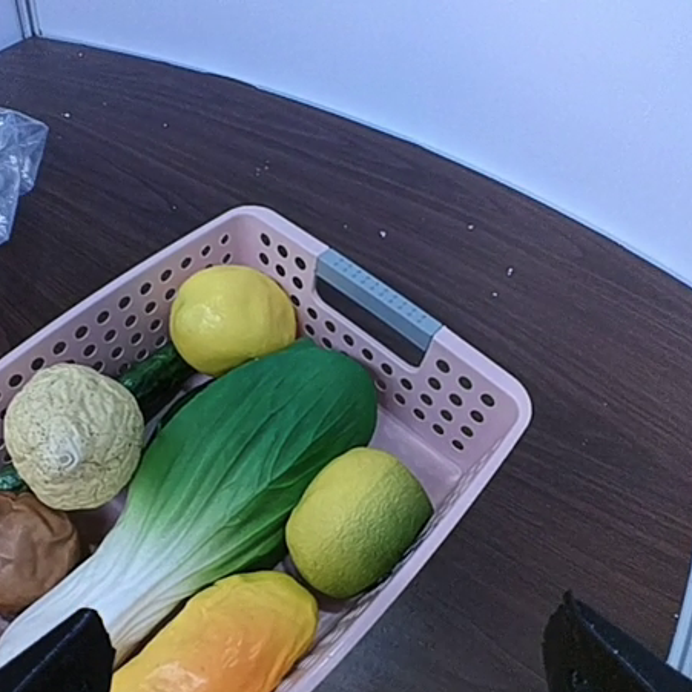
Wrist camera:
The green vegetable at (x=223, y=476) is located 0.145m from the end effector's fingertips.
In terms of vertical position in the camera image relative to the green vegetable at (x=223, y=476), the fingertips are further down.
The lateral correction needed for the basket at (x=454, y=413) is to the right.
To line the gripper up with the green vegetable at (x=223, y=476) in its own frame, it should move 0.046m left and 0.051m down.
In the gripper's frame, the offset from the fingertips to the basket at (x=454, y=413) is 0.072m right, 0.050m down and 0.183m forward.
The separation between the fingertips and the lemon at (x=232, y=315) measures 0.208m.
